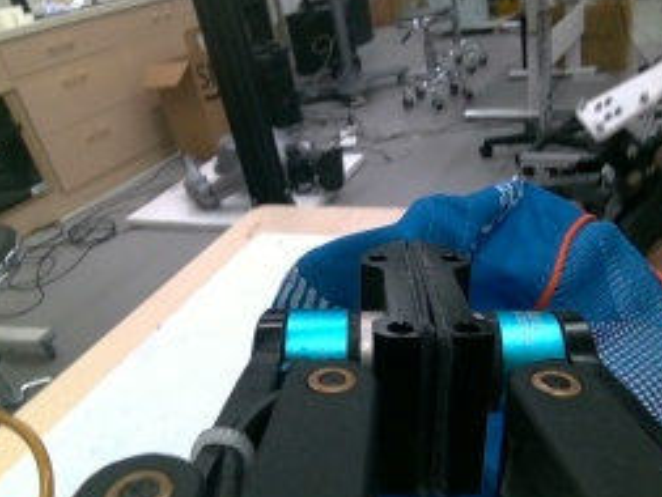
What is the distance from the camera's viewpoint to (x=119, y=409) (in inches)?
18.88

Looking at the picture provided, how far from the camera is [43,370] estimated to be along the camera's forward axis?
66.57 inches

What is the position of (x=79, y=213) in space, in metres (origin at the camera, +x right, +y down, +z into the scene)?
(-1.202, -0.167, 2.783)

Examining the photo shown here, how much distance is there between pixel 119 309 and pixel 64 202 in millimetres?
1150

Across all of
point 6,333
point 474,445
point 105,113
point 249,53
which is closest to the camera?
point 474,445

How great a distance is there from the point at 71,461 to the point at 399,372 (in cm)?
43.7

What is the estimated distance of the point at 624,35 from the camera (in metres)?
2.98

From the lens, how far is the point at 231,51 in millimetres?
1381

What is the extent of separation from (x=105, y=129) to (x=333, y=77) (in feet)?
5.27

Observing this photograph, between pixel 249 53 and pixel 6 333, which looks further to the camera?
pixel 6 333

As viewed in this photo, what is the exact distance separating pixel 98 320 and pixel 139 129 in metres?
1.55

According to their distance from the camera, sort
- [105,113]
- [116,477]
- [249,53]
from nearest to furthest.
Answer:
1. [116,477]
2. [249,53]
3. [105,113]

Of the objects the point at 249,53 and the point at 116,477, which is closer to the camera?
the point at 116,477

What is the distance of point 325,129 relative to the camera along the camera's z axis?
3128 millimetres

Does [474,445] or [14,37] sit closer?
[474,445]

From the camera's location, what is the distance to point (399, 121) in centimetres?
309.0

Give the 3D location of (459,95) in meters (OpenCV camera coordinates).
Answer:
(0.747, -0.886, 3.289)

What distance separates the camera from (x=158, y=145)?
10.614 feet

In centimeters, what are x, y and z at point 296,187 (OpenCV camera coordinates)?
(-13.7, -25.3, 237.7)

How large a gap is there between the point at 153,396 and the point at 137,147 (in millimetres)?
2857

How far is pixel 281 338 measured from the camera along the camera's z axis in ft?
0.29

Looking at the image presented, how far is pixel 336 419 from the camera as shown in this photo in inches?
2.53

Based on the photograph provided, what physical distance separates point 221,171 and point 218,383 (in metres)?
2.12
